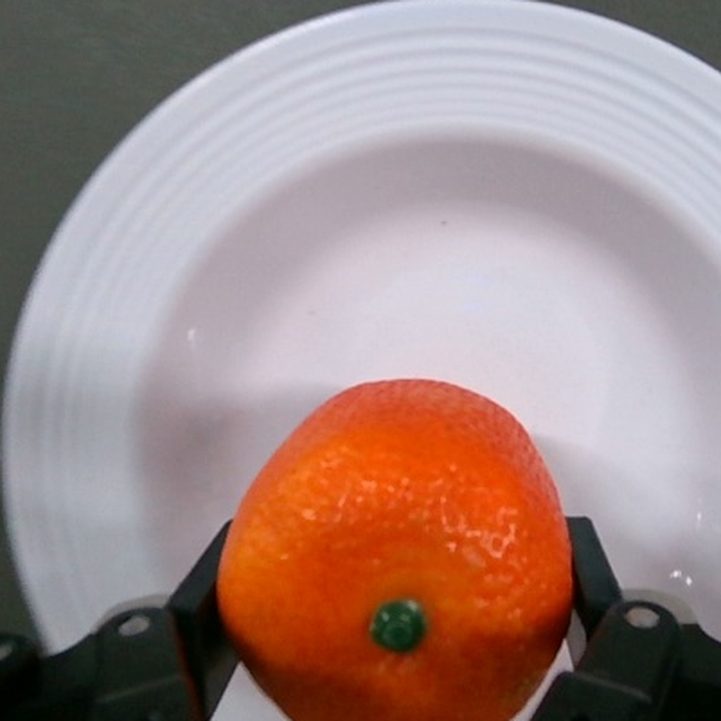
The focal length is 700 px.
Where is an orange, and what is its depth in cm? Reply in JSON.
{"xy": [396, 531], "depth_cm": 11.6}
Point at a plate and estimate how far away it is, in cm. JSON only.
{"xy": [466, 218], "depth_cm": 18.2}
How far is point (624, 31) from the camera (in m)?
0.160
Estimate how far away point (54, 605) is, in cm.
16.8
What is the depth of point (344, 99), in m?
0.165
